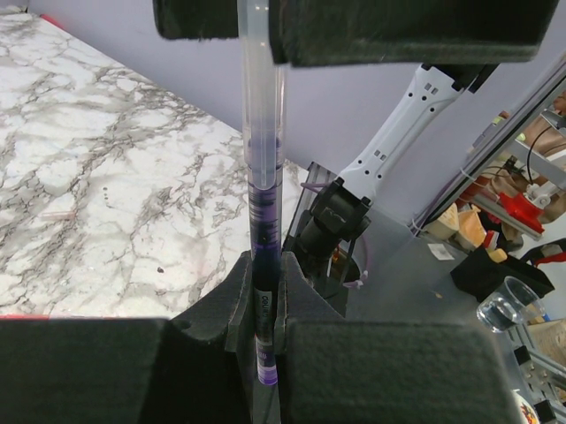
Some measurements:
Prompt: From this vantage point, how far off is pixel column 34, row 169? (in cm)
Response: 46.1 cm.

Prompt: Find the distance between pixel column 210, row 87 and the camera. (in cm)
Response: 79.5 cm.

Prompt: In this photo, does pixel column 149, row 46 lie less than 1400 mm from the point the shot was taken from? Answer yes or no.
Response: Yes.

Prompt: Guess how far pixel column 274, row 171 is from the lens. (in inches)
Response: 3.6 in.

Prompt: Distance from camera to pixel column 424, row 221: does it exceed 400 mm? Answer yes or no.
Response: Yes.

